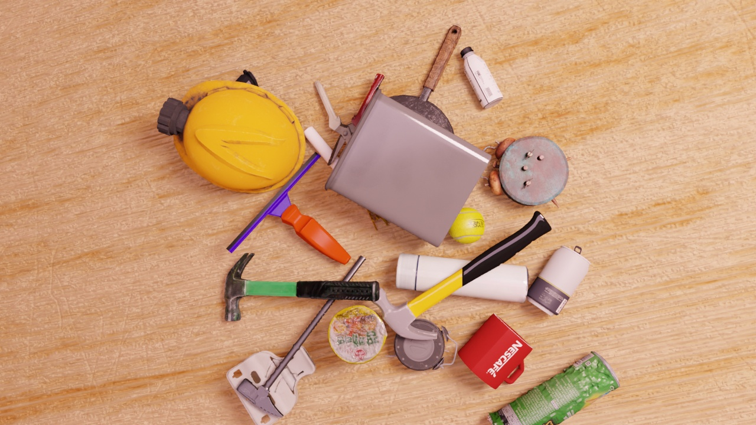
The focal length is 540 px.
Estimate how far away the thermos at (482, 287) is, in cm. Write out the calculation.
Edge pixels: (396, 271), (528, 285)
Actual size parallel to the image plane ≈ 23.8 cm
Apparent size = √((528 - 396)² + (285 - 271)²) = 133 px
Depth = focal length × actual size / apparent size = 540 × 23.8 / 133 = 96.6 cm
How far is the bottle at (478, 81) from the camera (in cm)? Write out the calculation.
Edge pixels: (464, 47), (494, 105)
Actual size parallel to the image plane ≈ 11.9 cm
Apparent size = √((494 - 464)² + (105 - 47)²) = 65 px
Depth = focal length × actual size / apparent size = 540 × 11.9 / 65 = 98.9 cm
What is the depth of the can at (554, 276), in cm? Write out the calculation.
Edge pixels: (581, 247), (539, 308)
Actual size parallel to the image plane ≈ 13.0 cm
Apparent size = √((581 - 539)² + (308 - 247)²) = 74 px
Depth = focal length × actual size / apparent size = 540 × 13.0 / 74 = 94.9 cm
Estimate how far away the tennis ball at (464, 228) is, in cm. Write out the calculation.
Edge pixels: (477, 210), (459, 242)
Actual size parallel to the image plane ≈ 6.6 cm
Apparent size = √((477 - 459)² + (242 - 210)²) = 37 px
Depth = focal length × actual size / apparent size = 540 × 6.6 / 37 = 96.3 cm
